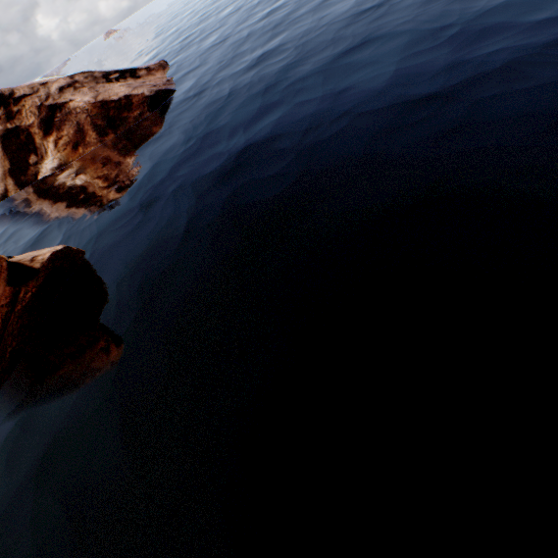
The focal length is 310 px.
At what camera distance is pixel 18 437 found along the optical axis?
13007mm

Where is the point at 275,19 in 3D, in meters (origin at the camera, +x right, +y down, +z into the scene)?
(-0.65, -35.13, 42.62)

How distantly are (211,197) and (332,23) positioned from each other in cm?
2535

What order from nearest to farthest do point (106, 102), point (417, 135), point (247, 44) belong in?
1. point (417, 135)
2. point (106, 102)
3. point (247, 44)

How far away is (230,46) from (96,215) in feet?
110

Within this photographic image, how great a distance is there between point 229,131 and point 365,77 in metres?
10.4

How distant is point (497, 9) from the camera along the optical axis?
19860 mm

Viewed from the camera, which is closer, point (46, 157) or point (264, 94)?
point (264, 94)

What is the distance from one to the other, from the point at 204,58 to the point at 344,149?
4081 cm

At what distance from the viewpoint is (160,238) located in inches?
735

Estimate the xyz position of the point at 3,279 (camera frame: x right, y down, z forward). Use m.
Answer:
(-13.59, 0.05, 14.89)

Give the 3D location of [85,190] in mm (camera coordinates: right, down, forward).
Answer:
(-18971, -8627, 29980)

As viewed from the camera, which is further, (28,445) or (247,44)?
(247,44)

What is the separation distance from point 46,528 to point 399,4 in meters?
40.1

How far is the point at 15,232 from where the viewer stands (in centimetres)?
3059

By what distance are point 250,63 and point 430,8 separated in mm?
17867

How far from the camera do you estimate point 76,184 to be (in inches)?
1272

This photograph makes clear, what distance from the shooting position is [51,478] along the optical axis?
11.2 metres

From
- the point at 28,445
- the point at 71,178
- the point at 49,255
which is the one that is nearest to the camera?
the point at 28,445

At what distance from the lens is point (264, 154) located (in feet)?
66.1

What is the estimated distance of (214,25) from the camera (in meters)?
60.9

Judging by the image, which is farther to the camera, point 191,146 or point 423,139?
point 191,146

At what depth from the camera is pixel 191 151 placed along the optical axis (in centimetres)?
2529
